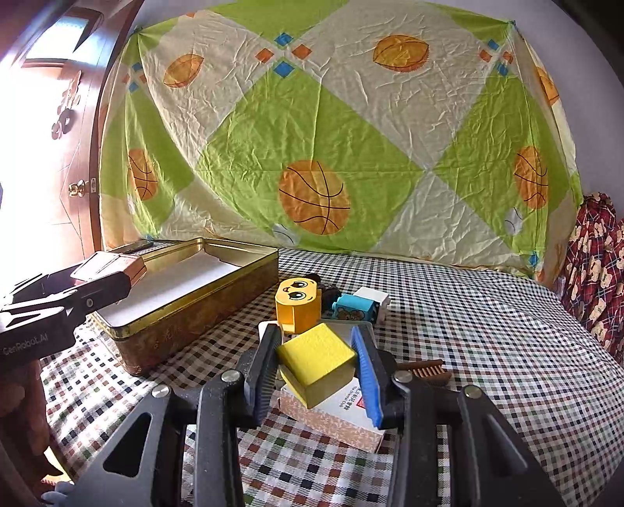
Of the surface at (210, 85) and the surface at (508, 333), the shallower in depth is the surface at (508, 333).
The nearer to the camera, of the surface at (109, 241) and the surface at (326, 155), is the surface at (326, 155).
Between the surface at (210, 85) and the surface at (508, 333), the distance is 77.9 cm.
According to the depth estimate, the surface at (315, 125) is 43.6 cm from the camera.
